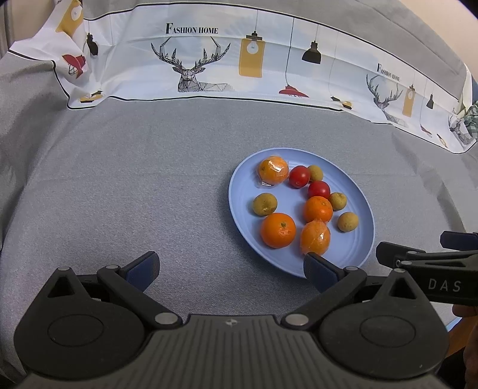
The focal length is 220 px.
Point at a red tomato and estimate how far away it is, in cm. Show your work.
Pixel: (299, 176)
Edge pixels: (299, 165), (299, 188)
Span in the image = 188 - 165 = 23 px
Actual span ~ 3.1 cm
Depth = focal length * actual span / span in the image = 220 * 3.1 / 23 = 29.7 cm
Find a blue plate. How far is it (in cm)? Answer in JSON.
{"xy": [349, 249], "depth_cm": 25.1}
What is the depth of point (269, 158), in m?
0.286
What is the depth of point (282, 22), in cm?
42.2
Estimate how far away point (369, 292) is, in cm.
7.8
